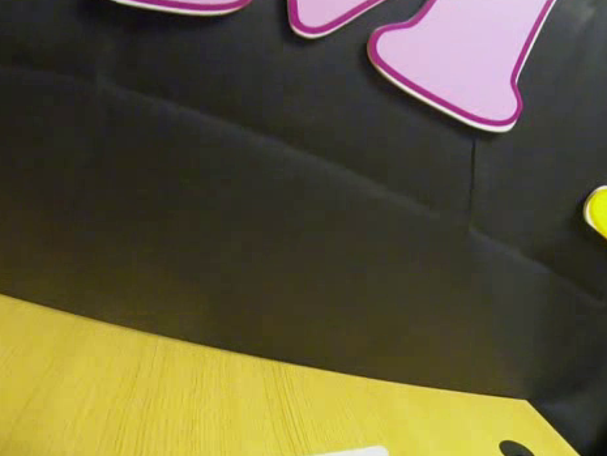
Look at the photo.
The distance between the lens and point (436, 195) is 0.368 metres.
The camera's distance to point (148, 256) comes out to 0.372 metres.
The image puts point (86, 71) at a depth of 0.285 metres.
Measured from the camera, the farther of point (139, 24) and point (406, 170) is point (406, 170).
